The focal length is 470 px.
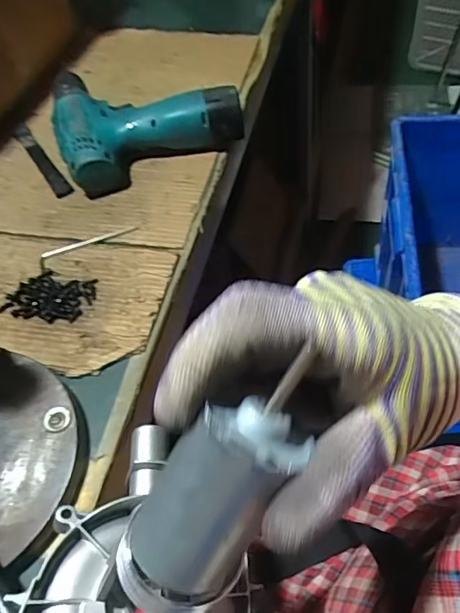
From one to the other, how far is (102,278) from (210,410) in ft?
1.146

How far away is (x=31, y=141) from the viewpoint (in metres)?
0.626

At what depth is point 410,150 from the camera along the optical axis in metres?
0.818

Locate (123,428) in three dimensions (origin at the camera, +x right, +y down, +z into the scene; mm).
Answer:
(-84, 99, 375)

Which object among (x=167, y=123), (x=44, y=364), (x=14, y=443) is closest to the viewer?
(x=14, y=443)

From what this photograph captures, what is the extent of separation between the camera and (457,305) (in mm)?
211

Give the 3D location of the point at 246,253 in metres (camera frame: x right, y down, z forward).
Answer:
(0.053, -0.143, 1.405)

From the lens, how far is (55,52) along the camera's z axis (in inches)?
28.08

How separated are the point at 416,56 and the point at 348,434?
212.8cm

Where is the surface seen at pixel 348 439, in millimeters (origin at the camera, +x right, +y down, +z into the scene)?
(41, 46, 155)

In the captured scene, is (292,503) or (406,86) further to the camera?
(406,86)

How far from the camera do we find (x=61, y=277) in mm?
480

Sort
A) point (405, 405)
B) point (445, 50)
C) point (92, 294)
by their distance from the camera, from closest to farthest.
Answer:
1. point (405, 405)
2. point (92, 294)
3. point (445, 50)

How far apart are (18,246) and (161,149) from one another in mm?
188

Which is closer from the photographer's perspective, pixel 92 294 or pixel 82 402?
pixel 82 402

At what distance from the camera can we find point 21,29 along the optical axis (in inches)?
25.70

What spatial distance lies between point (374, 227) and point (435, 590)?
1.395 metres

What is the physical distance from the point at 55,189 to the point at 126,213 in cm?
9.1

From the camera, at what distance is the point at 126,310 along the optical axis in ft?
1.457

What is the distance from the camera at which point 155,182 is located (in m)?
0.554

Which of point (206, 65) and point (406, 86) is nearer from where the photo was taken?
point (206, 65)

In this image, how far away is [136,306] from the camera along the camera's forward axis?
44.6 cm

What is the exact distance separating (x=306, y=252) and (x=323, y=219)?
0.113 metres
